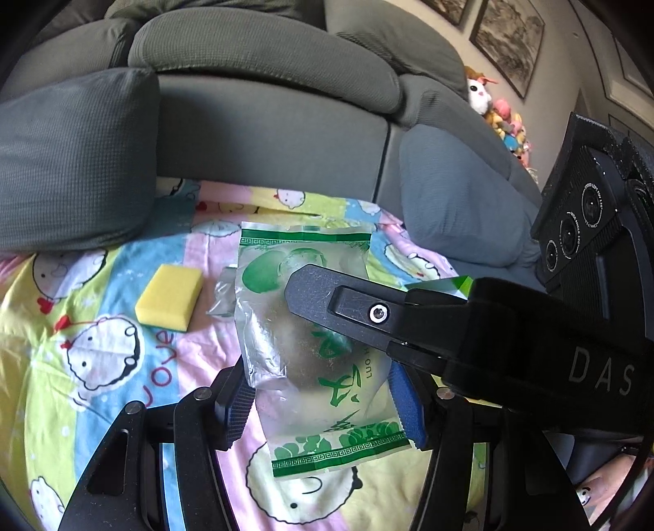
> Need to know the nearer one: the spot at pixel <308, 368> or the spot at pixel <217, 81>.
The spot at pixel <308, 368>.
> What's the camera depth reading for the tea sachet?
0.098 m.
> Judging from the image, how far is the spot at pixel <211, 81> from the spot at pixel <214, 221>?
0.350 m.
